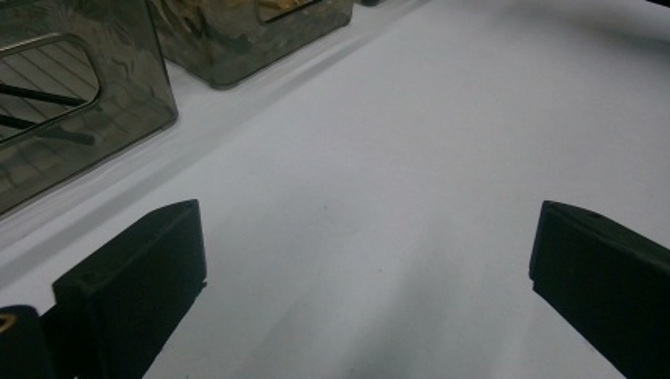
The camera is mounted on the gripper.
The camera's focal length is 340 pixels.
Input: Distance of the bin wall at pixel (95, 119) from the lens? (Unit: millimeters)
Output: 152 mm
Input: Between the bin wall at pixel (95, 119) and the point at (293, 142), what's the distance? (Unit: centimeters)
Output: 9.3 cm
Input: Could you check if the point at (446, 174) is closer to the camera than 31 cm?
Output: yes
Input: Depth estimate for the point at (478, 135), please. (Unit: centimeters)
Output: 21.6 cm
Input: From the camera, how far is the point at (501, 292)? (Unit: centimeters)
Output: 14.6 cm
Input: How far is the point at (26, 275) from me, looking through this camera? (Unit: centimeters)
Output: 12.9 cm
